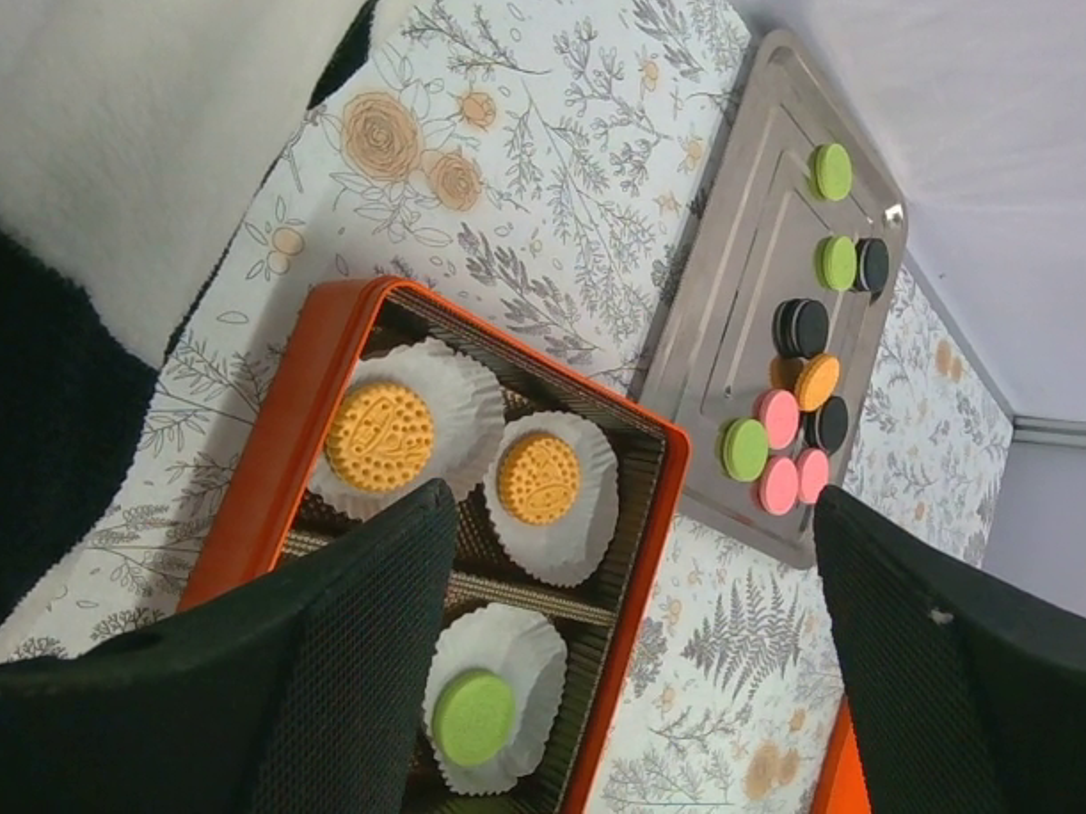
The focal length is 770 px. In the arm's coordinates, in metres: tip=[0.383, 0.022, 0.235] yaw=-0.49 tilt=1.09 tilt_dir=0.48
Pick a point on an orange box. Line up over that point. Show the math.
Orange box: at (409, 315)
Spot straight below the gripper: (221, 422)
Error right in the image ≈ 0.065 m
Error up in the image ≈ 0.045 m
Image right, in the arm's axes = (cos(yaw), sin(yaw)) = (cos(-0.49), sin(-0.49)) = (0.882, -0.471)
Image up, in the arm's axes = (-sin(yaw), cos(yaw)) = (0.471, 0.882)
Move = error right × image right + error up × image up = 0.065 × (0.882, -0.471) + 0.045 × (0.471, 0.882) = (0.079, 0.009) m
Goal = tip + move = (0.383, 0.022) + (0.079, 0.009) = (0.462, 0.031) m
Distance to move = √(0.079² + 0.009²) = 0.080 m
Lined up to begin with (within 0.02 m)? 0.080 ≥ 0.02, so no
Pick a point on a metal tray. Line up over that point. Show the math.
Metal tray: at (766, 223)
Spot straight below the gripper: (221, 422)
Error right in the image ≈ 0.366 m
Error up in the image ≈ 0.126 m
Image right, in the arm's axes = (cos(yaw), sin(yaw)) = (cos(-0.49), sin(-0.49)) = (0.882, -0.471)
Image up, in the arm's axes = (-sin(yaw), cos(yaw)) = (0.471, 0.882)
Move = error right × image right + error up × image up = 0.366 × (0.882, -0.471) + 0.126 × (0.471, 0.882) = (0.382, -0.061) m
Goal = tip + move = (0.383, 0.022) + (0.382, -0.061) = (0.765, -0.039) m
Distance to move = √(0.382² + (-0.061)²) = 0.387 m
Lined up to begin with (within 0.02 m)? 0.387 ≥ 0.02, so no
